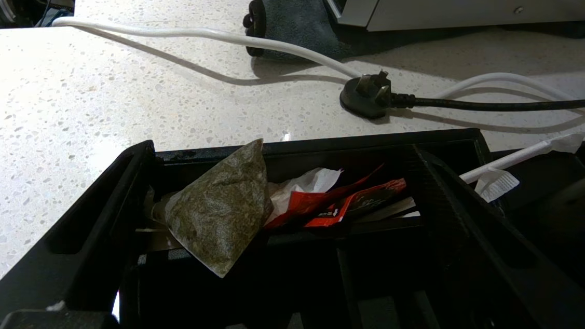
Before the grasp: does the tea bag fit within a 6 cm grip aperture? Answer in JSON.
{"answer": true}
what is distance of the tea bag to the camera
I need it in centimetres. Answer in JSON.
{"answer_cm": 11.6}
